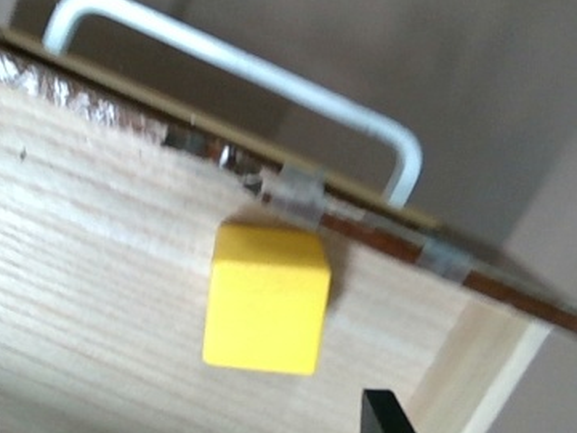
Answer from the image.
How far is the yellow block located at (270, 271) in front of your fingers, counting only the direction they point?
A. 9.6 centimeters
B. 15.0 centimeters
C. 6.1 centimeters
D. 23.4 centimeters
A
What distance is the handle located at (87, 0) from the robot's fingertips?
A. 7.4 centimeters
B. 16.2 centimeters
B
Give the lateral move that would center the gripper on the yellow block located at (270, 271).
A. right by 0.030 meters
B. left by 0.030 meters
A
